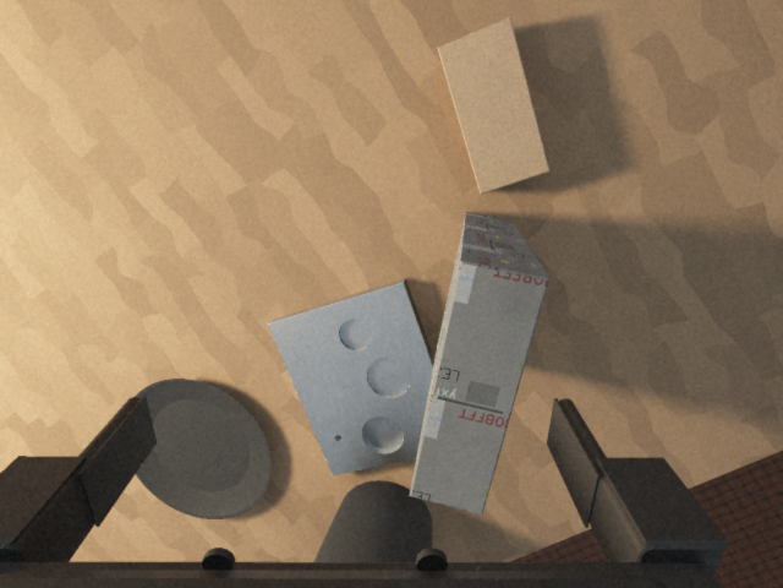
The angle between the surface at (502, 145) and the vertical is 90°.
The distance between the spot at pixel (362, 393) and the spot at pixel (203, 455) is 17.9 centimeters.
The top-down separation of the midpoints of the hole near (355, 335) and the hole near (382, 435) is 9.0 centimeters.
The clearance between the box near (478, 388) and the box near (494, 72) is 1.5 centimeters.
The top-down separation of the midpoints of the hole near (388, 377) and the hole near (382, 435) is 5.3 centimeters.
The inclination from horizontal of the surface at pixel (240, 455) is 0°.
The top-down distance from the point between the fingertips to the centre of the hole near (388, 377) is 10.3 centimeters.
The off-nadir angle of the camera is 19°.
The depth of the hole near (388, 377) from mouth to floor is 0.3 centimeters.
